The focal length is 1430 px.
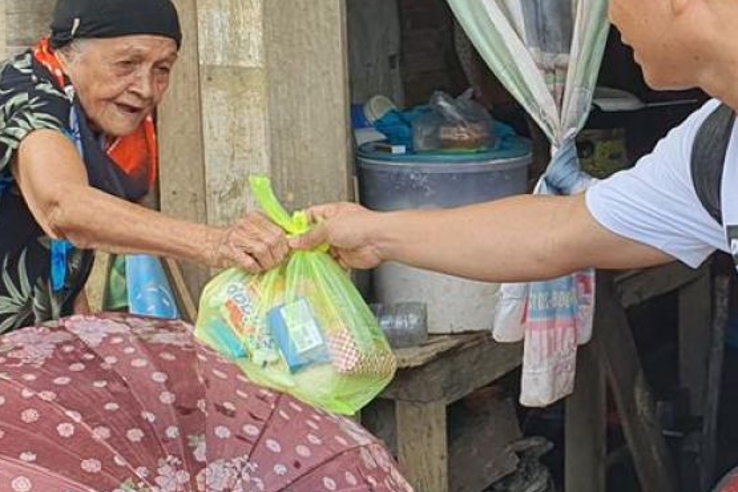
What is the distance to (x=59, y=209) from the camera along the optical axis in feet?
9.56

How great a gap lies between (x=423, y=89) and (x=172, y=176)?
1404 mm

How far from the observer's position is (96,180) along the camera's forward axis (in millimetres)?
3110

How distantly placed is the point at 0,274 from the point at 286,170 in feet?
2.64

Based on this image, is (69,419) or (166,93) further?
(166,93)

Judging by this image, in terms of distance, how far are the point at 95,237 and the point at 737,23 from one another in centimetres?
146

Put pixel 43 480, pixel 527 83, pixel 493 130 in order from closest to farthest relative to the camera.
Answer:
pixel 43 480, pixel 527 83, pixel 493 130

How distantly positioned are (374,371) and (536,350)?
632 millimetres

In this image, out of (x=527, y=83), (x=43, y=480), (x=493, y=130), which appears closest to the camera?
(x=43, y=480)

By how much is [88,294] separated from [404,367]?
1011mm

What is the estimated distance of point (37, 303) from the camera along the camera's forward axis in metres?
3.41

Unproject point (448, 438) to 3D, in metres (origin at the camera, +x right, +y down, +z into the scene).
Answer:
(0.25, 0.59, 4.43)

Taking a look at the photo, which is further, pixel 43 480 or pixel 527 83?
pixel 527 83

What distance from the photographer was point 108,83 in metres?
3.12

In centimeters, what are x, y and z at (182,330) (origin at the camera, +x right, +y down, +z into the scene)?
(-41, 19, 323)

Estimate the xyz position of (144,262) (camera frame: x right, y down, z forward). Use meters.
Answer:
(-0.60, 0.04, 3.90)

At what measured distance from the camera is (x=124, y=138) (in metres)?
3.52

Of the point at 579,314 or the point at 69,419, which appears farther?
the point at 579,314

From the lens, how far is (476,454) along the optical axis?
14.6ft

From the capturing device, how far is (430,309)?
3.93m

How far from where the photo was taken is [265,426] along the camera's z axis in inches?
120

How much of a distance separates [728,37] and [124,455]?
1.51 metres

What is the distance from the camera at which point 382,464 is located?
10.6ft
